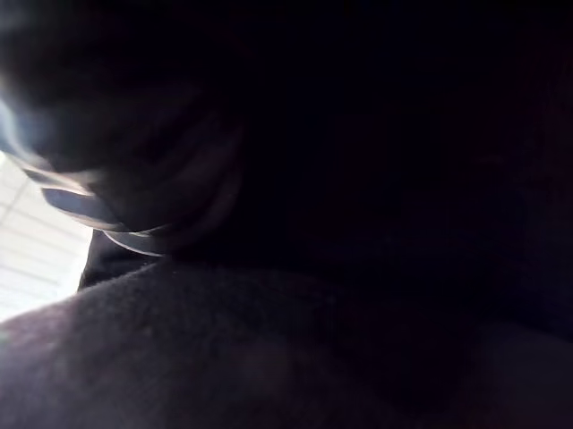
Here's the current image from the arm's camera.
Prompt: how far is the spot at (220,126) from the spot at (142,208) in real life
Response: About 1in.

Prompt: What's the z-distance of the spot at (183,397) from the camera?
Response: About 2in.

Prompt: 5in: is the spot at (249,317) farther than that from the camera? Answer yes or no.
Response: No.

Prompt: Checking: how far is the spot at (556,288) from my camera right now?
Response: About 3in.

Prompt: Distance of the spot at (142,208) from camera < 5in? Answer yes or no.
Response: Yes.

